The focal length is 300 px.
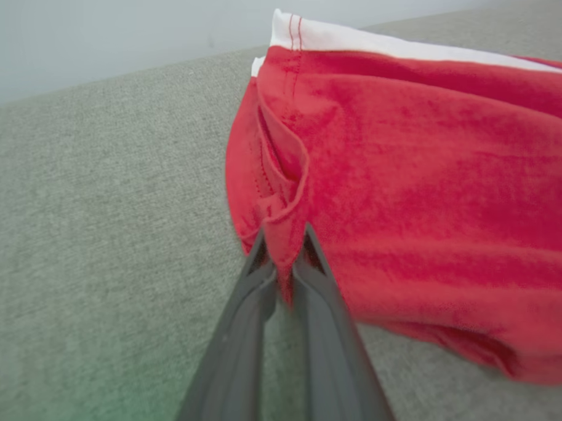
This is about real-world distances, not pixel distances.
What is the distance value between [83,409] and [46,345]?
20 millimetres

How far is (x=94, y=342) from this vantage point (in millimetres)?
79

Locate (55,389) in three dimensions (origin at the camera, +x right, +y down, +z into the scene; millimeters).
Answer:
(-55, 44, 73)

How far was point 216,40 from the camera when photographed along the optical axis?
0.306 m

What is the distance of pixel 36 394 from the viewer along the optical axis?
7.2cm

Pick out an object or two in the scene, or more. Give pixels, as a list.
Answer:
- hem [281,190]

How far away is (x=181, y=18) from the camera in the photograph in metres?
0.277

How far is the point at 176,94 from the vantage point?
0.138 m

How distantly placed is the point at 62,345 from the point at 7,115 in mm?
111

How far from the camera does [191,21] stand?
283 mm

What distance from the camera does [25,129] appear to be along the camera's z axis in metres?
0.123

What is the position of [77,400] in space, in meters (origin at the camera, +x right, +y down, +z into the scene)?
(-0.049, 0.046, 0.072)

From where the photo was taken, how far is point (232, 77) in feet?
0.495

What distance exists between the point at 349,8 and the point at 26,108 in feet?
1.159
